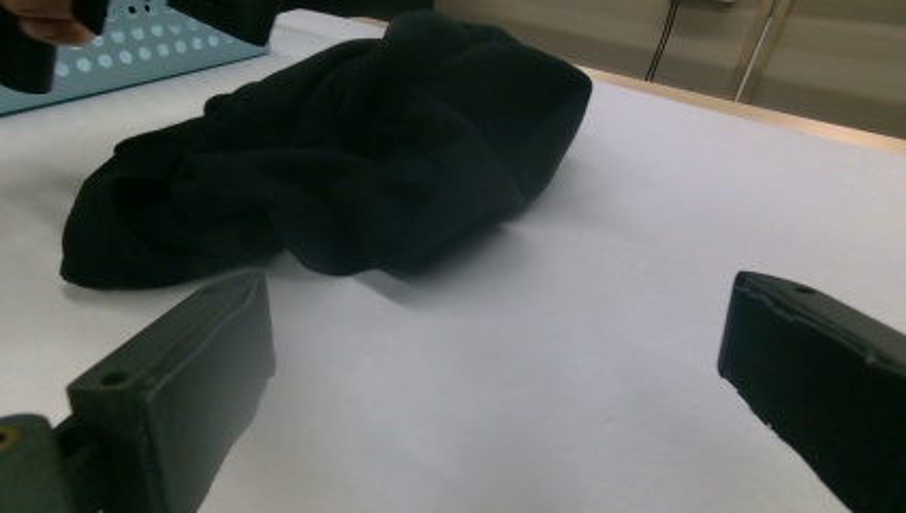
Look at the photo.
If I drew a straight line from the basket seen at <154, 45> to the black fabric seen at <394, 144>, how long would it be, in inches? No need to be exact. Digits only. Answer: 12
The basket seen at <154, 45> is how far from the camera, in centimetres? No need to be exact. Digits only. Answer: 38
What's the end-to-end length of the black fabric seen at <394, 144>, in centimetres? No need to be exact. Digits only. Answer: 24
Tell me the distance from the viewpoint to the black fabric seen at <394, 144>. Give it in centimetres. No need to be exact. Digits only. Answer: 22
